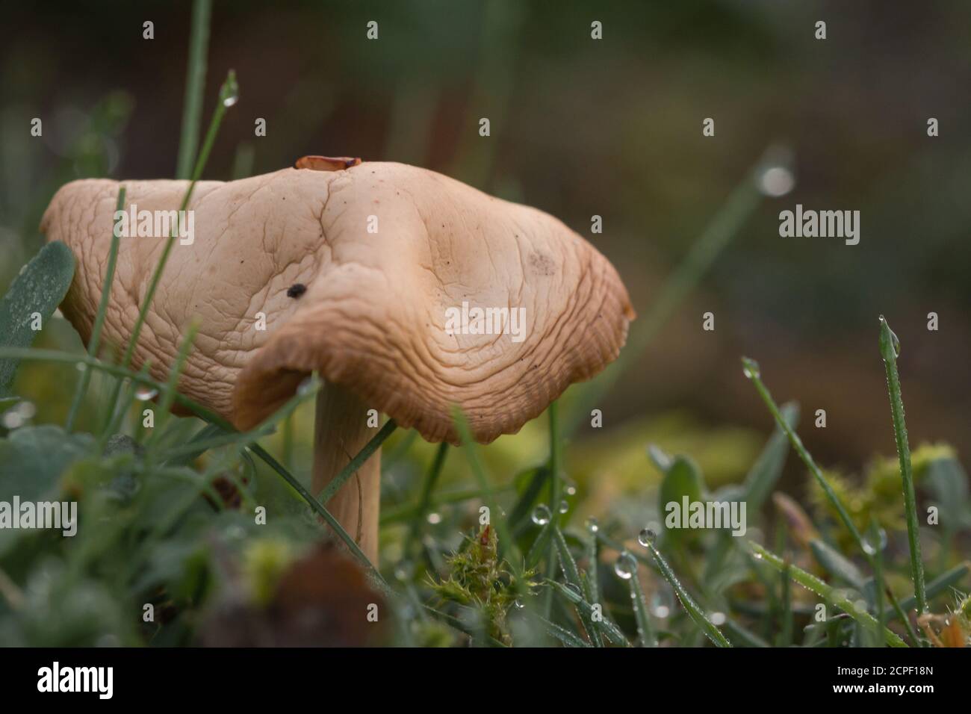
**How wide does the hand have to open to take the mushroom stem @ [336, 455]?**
approximately 0.006 meters

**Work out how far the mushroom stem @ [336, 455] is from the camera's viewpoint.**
approximately 0.119 meters

